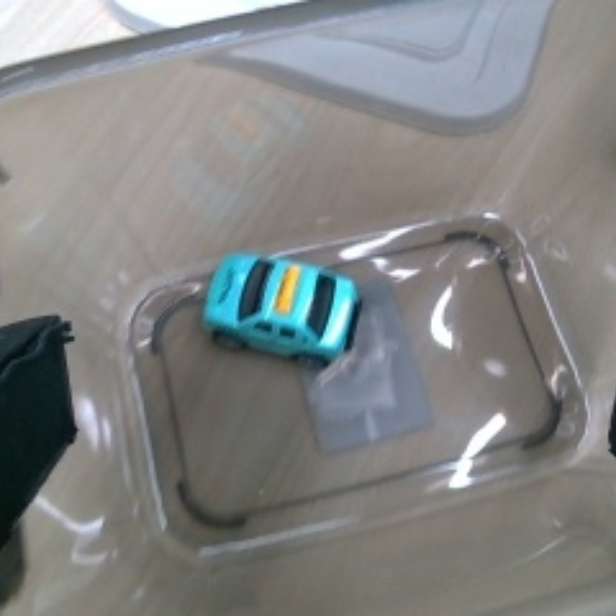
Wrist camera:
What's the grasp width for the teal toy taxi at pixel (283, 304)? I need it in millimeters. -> 40 millimeters.
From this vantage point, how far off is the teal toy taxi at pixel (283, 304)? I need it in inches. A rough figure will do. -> 9 inches.
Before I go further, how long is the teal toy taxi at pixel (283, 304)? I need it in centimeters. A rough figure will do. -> 7 centimeters.
